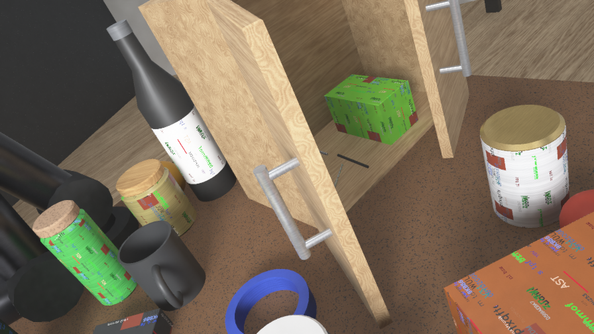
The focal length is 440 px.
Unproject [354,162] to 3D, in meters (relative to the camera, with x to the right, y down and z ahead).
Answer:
(0.085, -0.007, 0.660)

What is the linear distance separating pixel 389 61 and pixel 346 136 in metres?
0.154

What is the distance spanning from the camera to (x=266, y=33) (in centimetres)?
27.2

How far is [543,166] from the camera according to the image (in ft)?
1.345

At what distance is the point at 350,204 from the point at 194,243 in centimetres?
24.4

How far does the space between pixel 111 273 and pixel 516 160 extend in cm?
50.9

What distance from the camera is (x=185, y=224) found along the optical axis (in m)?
0.684

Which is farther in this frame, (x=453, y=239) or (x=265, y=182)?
(x=453, y=239)

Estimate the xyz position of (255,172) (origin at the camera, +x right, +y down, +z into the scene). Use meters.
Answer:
(-0.032, 0.004, 0.343)

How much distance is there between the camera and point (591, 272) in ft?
1.033

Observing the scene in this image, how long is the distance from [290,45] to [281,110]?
0.430 meters

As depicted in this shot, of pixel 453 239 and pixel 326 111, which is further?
pixel 326 111

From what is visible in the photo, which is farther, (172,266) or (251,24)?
(172,266)

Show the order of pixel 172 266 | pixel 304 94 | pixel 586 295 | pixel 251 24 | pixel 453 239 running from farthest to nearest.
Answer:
pixel 304 94, pixel 172 266, pixel 453 239, pixel 586 295, pixel 251 24

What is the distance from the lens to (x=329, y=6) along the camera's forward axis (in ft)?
2.413

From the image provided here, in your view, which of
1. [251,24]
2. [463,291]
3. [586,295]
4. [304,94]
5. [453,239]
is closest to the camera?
[251,24]

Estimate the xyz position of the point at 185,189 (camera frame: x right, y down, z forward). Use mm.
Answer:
(-201, 40, 805)

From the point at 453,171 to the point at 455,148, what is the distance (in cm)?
4.5

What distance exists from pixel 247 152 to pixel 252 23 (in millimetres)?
330

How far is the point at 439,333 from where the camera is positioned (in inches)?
16.11

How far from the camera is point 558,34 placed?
2.404m

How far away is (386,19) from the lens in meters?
0.709

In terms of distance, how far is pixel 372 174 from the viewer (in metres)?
0.624
